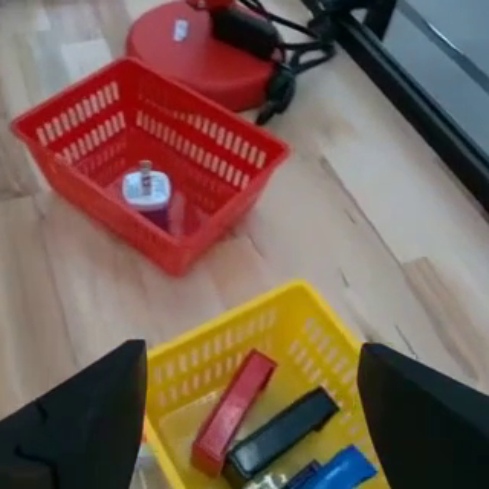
Are my fingertips within 0.33 m of the red bar?
Answer:
Yep.
